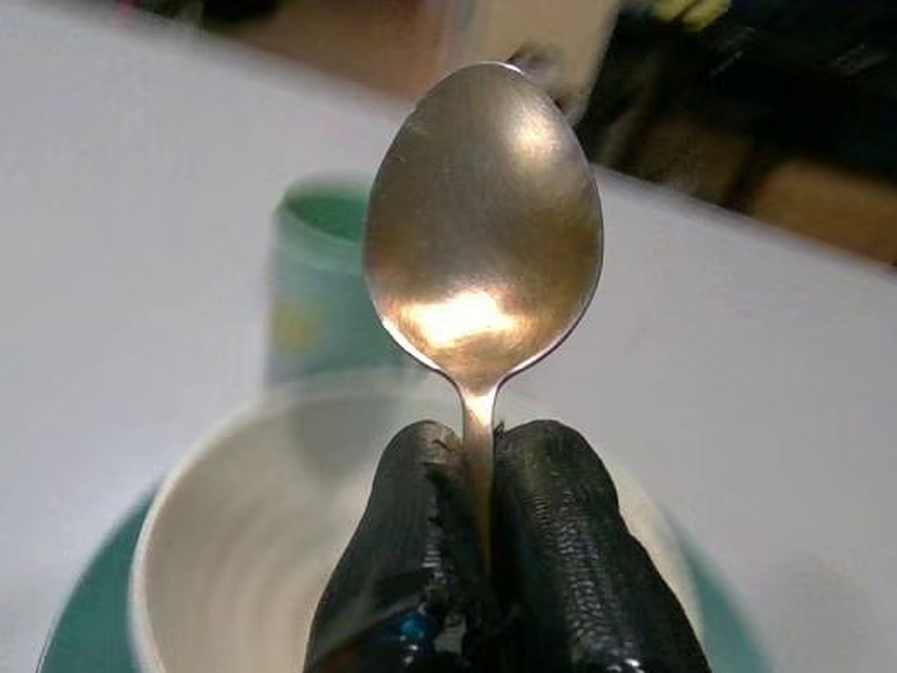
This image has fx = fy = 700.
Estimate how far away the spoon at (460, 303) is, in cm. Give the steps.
Physical span ≈ 3.7 cm
Endpoints: (364, 267), (561, 341)
Span in the image = √((561 − 364)² + (341 − 267)²) = 210 px
Depth = focal length × physical span ÷ span in the image = 700 × 3.7 ÷ 210 = 12.3 cm
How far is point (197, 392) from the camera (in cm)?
32.9
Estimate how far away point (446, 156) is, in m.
0.120
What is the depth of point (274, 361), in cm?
33.2
